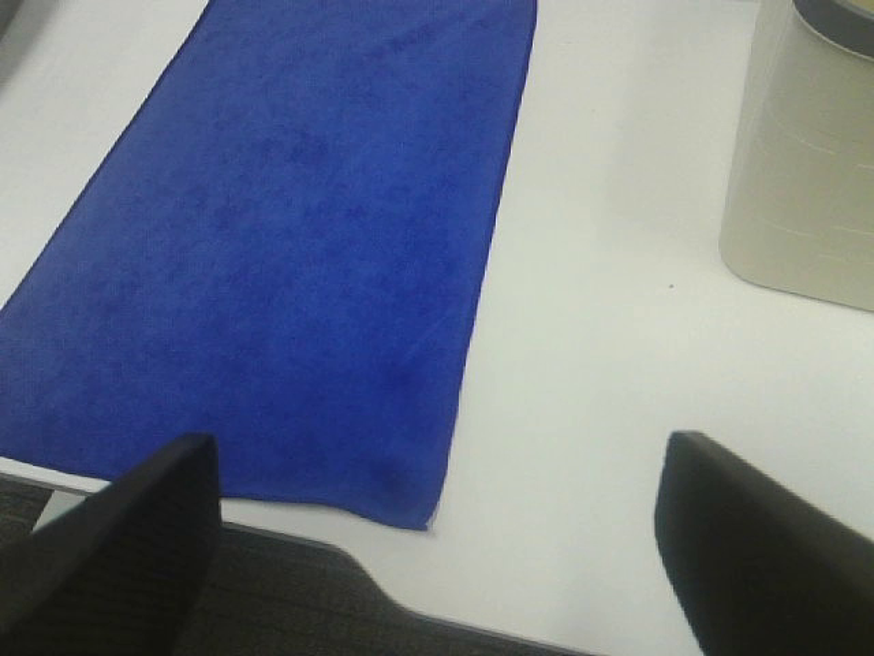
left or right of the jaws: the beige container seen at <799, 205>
right
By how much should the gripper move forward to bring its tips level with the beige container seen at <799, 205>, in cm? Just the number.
29.9
